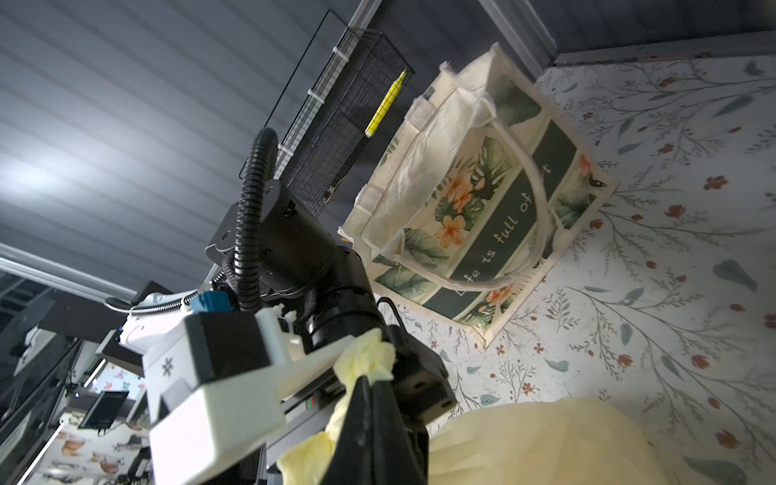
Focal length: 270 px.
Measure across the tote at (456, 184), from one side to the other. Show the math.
Actual span: about 29.8 cm
Edge pixels: (395, 134), (552, 264)
Apparent span = sqrt((552 - 395)^2 + (264 - 134)^2) = 204 px
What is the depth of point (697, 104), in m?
0.336
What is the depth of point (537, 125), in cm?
31.8
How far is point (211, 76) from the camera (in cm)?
53.0
